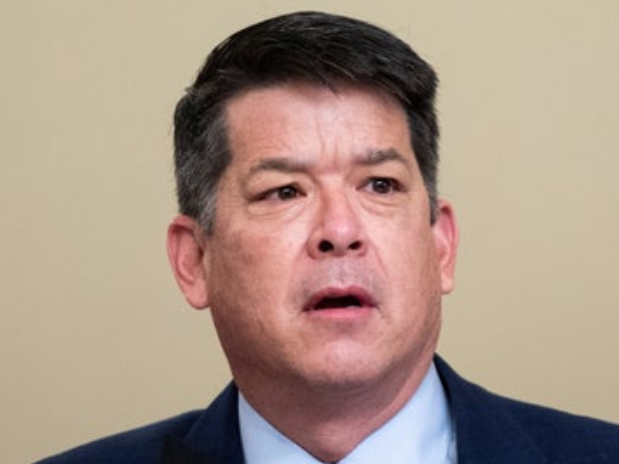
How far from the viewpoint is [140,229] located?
767cm

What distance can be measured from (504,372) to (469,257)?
251 millimetres

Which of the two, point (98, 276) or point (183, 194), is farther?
point (98, 276)

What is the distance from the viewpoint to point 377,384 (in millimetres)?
5281

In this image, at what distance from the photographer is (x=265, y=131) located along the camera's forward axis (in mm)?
5436

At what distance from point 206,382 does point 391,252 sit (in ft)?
8.02

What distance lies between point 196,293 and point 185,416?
255mm

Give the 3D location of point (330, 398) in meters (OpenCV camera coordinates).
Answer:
(0.03, 0.24, 5.31)

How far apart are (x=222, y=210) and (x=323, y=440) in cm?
41

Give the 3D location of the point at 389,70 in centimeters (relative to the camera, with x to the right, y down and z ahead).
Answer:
(12, -24, 545)

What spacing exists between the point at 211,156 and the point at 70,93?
82.5 inches

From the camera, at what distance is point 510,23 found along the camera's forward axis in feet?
24.8

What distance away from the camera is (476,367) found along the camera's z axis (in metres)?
7.50

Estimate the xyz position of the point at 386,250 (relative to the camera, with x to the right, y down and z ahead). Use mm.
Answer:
(112, 27, 5268)

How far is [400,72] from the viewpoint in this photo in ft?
17.9

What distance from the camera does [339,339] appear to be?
5.18 meters

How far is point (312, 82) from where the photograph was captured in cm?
542

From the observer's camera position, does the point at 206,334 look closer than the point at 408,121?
No

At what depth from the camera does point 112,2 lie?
25.3 feet

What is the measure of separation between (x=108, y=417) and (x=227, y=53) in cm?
221

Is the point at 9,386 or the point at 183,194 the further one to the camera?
the point at 9,386
